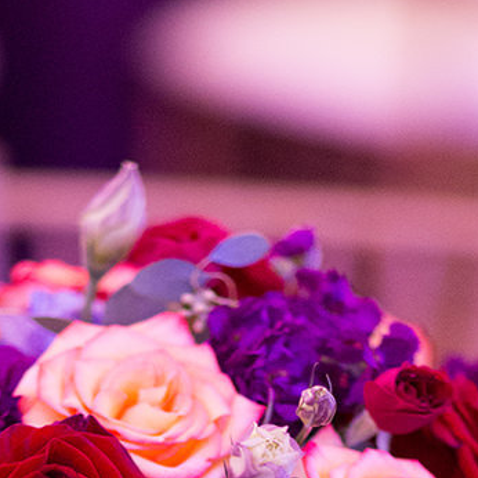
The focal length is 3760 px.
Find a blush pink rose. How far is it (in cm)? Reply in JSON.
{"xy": [145, 398], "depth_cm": 121.6}
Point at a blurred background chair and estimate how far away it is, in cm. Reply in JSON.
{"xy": [351, 231], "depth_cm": 224.3}
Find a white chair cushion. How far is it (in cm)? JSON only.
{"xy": [379, 57], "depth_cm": 342.8}
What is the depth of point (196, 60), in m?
3.45
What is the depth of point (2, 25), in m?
3.67
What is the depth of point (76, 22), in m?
3.65
